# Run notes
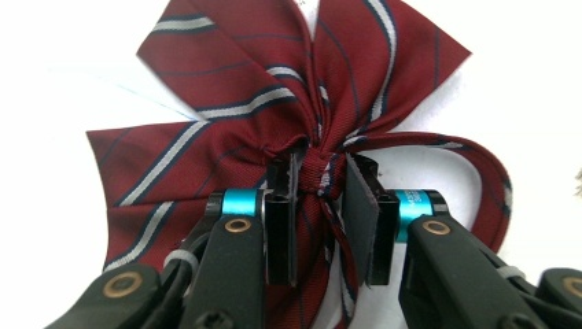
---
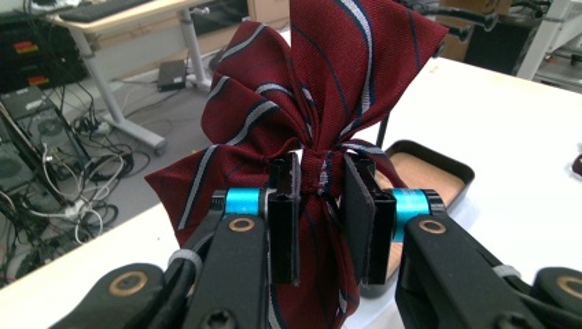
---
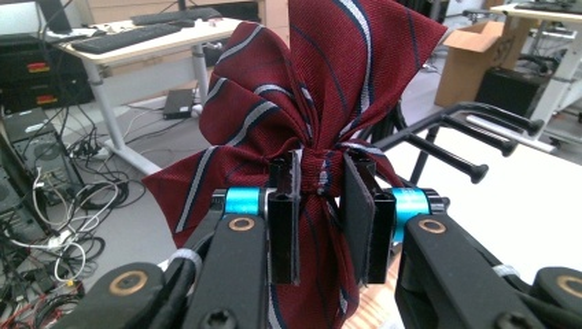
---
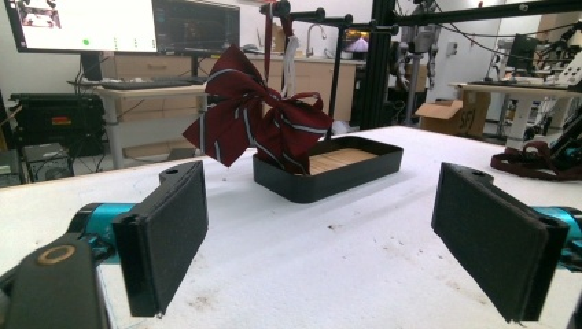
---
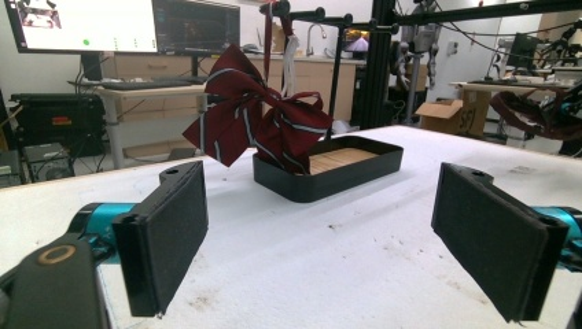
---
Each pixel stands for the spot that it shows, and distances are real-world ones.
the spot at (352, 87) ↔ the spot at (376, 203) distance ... 141.1 in.
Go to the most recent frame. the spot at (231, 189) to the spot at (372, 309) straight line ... 8.0 in.
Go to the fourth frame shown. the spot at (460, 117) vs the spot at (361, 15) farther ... The spot at (361, 15).
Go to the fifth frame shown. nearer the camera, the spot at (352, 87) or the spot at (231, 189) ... The spot at (231, 189).
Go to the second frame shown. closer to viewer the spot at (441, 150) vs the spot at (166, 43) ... The spot at (441, 150).
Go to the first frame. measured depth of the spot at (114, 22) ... 5.2 in.
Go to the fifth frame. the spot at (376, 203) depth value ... 12.3 in.
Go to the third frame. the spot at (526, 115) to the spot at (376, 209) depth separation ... 65.5 in.
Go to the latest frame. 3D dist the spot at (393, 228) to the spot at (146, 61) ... 99.2 in.
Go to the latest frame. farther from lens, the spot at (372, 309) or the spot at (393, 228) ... The spot at (393, 228).
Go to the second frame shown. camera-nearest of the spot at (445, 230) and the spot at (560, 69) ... The spot at (445, 230).
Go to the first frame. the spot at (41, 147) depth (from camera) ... 5.2 in.
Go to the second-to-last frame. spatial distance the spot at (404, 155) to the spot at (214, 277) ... 15.3 in.
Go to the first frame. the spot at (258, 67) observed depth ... 3.9 in.
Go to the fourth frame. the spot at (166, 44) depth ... 68.8 in.
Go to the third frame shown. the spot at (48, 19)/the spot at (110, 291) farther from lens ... The spot at (48, 19).
